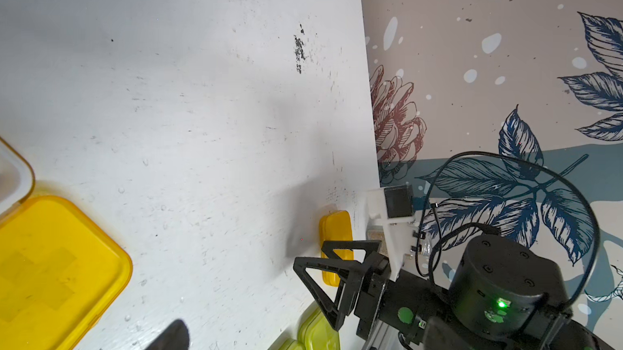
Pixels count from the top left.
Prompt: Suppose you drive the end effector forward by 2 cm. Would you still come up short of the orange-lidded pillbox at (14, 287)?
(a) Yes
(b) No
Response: a

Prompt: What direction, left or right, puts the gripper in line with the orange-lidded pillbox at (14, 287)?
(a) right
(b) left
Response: b

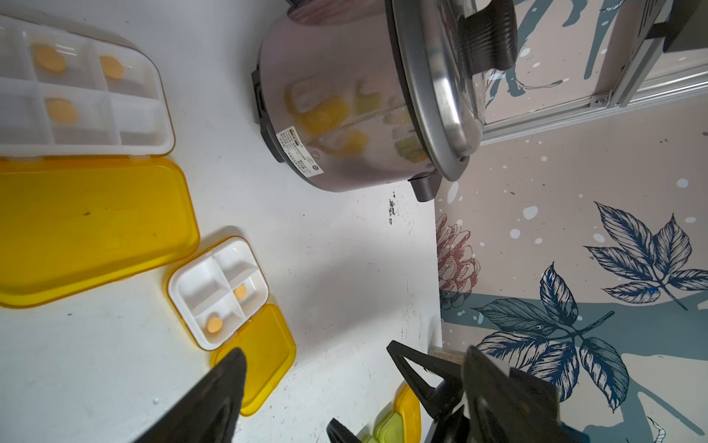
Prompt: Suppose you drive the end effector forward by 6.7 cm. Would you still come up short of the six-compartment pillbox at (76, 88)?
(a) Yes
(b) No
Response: a

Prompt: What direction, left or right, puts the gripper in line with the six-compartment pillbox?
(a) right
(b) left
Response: b

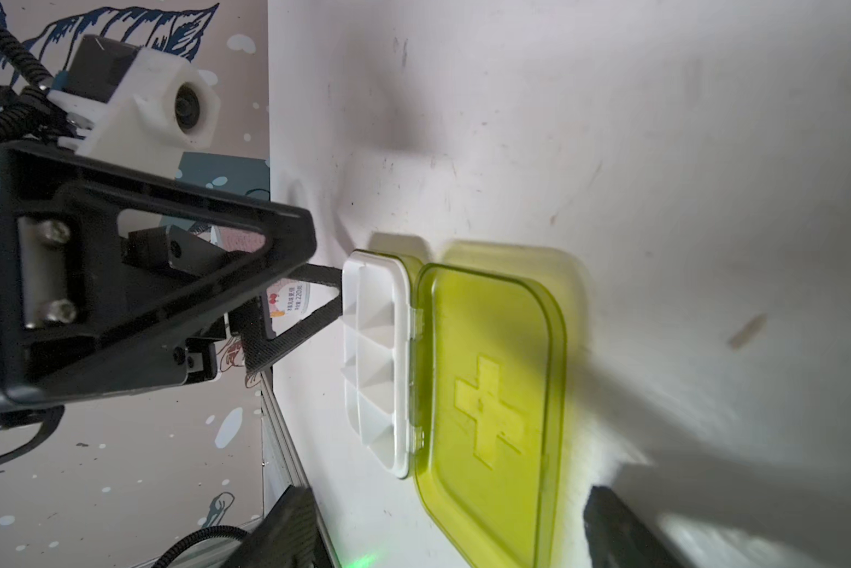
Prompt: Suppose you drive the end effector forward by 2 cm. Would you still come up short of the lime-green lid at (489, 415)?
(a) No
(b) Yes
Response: b

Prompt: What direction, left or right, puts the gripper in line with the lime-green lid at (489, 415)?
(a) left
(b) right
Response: b

